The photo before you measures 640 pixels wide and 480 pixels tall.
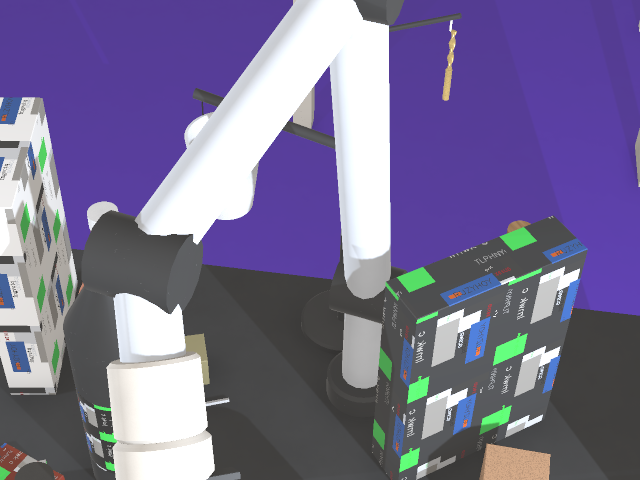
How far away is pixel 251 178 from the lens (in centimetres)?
123.4

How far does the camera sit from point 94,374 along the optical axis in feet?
3.53

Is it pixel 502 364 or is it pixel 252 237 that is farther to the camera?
pixel 252 237

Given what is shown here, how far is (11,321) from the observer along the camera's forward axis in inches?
48.17

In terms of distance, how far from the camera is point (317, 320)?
138.5cm

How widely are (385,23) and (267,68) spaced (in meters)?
0.10

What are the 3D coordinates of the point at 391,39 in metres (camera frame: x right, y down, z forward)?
(0.218, -0.611, 3.446)

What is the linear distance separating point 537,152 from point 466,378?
78.99 inches

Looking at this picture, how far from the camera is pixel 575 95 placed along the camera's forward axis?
3259 millimetres

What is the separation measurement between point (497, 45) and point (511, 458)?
243.6cm

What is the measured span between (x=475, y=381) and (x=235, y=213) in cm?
32.4

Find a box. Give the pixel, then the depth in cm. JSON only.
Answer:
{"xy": [32, 252], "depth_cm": 119.3}

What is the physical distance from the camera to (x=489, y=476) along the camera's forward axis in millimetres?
1147

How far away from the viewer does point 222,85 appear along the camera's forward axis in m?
3.26

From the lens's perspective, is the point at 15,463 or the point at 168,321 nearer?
the point at 168,321

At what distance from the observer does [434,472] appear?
4.088ft

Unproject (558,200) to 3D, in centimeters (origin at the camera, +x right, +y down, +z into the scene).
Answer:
(61.9, -10.2, 293.3)

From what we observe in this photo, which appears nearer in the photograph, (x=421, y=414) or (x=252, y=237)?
(x=421, y=414)
